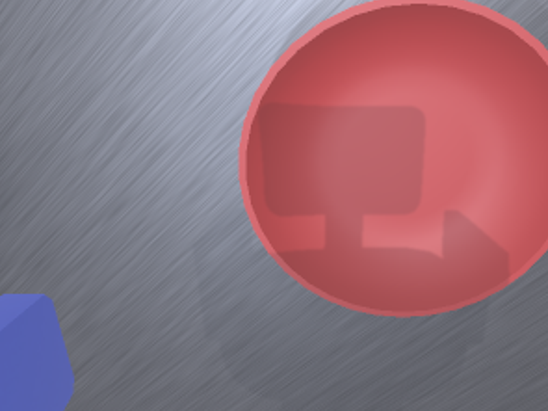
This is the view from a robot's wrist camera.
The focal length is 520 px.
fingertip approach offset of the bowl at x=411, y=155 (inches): 6.3
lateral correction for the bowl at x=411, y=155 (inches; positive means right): 1.1
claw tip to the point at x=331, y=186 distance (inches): 6.6
